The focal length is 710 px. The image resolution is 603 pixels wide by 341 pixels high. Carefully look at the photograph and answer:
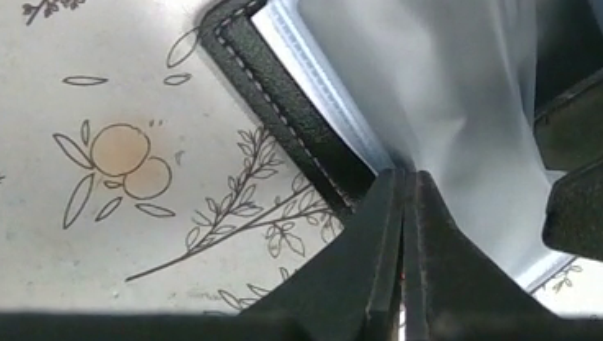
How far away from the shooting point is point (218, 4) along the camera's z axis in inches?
5.29

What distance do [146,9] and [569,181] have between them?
81mm

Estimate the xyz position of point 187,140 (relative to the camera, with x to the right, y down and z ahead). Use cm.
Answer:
(-2.1, -0.6, 13.9)

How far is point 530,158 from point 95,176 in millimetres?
97

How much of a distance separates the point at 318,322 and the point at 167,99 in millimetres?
72

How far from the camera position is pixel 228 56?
0.136 m

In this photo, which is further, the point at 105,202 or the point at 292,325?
the point at 105,202

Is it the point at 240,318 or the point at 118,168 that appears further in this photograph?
the point at 118,168

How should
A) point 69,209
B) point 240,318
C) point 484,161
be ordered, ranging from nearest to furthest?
point 240,318 → point 69,209 → point 484,161

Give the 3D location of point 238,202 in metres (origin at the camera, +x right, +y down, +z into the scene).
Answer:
(-0.012, 0.006, 0.147)

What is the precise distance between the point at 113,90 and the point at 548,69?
0.096m

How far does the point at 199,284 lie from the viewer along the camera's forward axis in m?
0.148

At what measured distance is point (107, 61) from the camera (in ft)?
0.428

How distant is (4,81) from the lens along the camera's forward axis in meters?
0.126

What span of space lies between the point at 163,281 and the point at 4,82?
0.047m

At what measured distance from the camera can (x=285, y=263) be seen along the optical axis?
0.506 ft

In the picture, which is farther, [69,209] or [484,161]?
[484,161]

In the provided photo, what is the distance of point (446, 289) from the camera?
0.084m

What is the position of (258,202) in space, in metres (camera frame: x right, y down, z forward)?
(-0.008, 0.006, 0.148)

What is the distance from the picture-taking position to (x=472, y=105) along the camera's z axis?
156mm

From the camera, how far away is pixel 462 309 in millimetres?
79

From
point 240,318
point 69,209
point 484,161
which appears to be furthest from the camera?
point 484,161
